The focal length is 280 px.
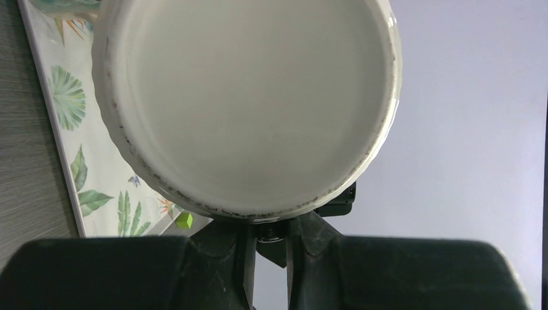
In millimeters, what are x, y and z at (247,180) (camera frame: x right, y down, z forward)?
(-9, 8, 100)

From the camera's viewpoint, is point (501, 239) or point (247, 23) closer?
point (247, 23)

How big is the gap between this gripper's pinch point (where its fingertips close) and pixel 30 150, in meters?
0.273

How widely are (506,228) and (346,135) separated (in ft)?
3.030

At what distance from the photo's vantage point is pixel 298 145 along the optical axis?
100 millimetres

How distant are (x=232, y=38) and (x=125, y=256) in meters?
0.081

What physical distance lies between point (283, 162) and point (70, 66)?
1.131 ft

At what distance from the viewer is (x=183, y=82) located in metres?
0.095

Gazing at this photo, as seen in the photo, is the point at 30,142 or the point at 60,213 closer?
the point at 30,142

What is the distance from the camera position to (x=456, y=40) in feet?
2.303

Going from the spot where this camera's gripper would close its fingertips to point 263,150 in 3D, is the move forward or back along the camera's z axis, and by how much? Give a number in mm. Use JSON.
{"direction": "back", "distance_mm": 49}

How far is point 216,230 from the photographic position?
85mm

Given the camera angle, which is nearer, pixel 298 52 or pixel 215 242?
pixel 215 242

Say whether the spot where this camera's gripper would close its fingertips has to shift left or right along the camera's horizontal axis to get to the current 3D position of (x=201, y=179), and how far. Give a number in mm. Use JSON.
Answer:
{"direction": "left", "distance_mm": 23}

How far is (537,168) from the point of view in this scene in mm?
729

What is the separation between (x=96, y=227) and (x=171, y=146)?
1.088ft

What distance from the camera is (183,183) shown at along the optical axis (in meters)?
0.096

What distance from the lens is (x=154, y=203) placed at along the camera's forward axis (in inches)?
19.54

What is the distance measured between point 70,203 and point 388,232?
75.1 centimetres

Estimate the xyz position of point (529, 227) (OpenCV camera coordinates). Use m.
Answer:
(0.696, 0.193, 0.752)

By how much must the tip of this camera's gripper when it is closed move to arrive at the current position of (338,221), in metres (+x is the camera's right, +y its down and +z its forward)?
(0.189, 0.167, 0.650)

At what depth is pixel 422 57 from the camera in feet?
2.342

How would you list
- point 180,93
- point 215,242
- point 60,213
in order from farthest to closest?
point 60,213, point 180,93, point 215,242

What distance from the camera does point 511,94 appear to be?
70.9cm

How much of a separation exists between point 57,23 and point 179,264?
15.44 inches

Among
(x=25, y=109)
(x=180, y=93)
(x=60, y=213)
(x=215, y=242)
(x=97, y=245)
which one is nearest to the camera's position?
(x=97, y=245)

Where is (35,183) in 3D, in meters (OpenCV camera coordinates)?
(-0.241, 0.027, 0.278)
